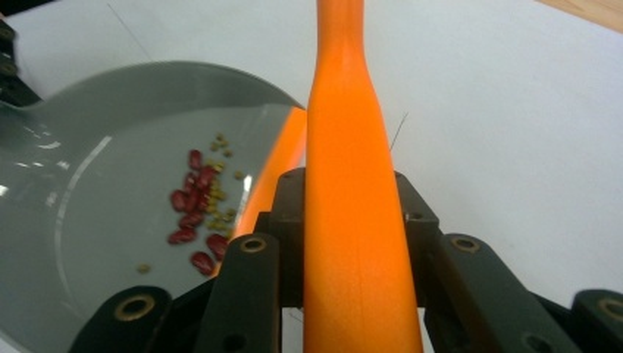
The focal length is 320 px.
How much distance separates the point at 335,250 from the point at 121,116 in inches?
8.19

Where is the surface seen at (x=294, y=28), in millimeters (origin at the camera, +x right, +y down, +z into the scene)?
(-15, -131, 283)

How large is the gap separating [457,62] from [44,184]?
0.30 metres

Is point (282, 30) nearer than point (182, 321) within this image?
No

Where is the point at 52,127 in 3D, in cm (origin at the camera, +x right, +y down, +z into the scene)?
(-16.1, -3.0, 19.7)

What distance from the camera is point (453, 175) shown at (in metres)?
0.19

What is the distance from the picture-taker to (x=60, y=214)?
0.646 feet

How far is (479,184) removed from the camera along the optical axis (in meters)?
0.19

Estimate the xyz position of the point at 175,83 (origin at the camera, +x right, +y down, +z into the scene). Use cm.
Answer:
(-9.5, -6.6, 22.4)

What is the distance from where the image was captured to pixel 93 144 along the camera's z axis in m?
0.21

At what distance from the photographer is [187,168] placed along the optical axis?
20.9cm

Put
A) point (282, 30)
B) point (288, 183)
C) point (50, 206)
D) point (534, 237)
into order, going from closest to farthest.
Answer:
1. point (288, 183)
2. point (534, 237)
3. point (50, 206)
4. point (282, 30)

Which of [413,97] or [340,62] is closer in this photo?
[340,62]

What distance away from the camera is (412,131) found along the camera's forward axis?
8.30 inches

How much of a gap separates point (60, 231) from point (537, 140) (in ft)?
0.98

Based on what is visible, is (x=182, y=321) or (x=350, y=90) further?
(x=350, y=90)

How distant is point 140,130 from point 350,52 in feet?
0.57

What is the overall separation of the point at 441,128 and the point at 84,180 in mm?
238

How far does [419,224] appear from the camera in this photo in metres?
0.08

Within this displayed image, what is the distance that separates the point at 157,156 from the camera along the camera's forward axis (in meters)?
0.22

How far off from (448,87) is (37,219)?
28.3cm

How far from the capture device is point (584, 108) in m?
0.21

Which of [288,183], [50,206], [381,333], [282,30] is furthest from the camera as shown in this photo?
[282,30]
